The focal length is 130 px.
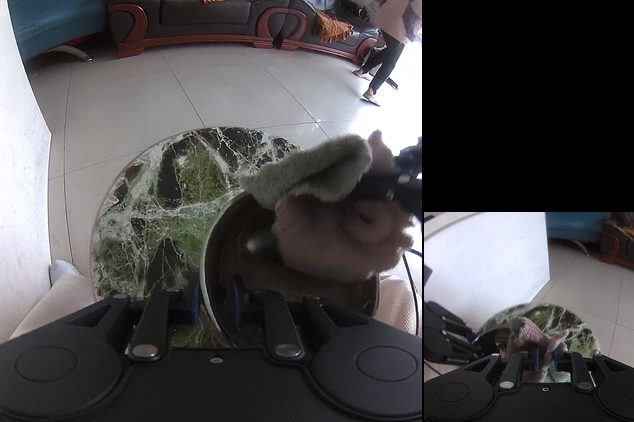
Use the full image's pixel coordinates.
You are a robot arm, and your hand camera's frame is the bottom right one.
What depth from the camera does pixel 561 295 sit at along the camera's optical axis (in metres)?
1.12

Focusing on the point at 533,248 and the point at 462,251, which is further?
the point at 533,248

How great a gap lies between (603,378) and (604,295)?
1.19 metres

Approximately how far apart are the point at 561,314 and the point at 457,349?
0.788 feet

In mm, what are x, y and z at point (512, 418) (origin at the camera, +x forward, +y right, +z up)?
(37, -7, -37)

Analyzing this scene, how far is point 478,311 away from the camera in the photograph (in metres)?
0.68

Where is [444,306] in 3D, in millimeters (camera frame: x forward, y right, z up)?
(495, -373, 42)

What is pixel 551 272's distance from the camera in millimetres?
1361

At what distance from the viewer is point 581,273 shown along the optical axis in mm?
1300

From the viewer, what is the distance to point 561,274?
4.325ft

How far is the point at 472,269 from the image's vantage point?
1.814ft

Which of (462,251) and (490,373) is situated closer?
(490,373)

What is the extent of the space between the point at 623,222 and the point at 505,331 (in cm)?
220.3

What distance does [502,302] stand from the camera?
82.7 cm

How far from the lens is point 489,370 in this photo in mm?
70

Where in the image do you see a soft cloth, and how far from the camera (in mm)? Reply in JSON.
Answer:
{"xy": [536, 339], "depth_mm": 127}

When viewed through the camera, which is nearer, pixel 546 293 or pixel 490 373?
pixel 490 373

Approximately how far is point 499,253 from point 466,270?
21.8 centimetres
